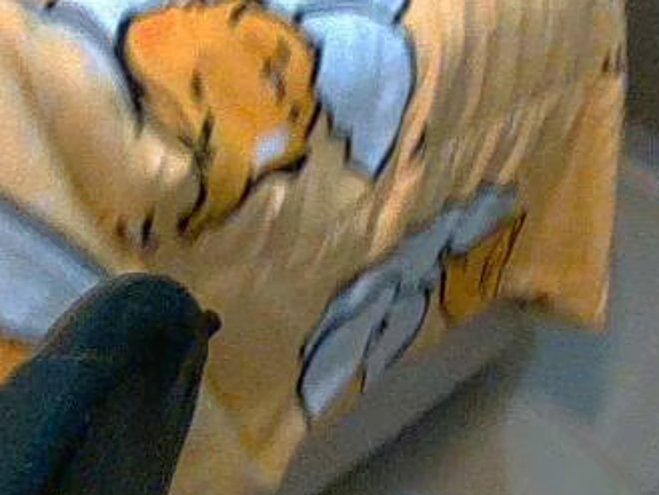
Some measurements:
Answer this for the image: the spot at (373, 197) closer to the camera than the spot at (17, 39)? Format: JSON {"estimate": false}
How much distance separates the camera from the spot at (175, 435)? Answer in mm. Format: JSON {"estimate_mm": 99}
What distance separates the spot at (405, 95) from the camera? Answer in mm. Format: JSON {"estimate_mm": 543}
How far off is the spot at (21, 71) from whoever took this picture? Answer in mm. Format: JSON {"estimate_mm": 370}
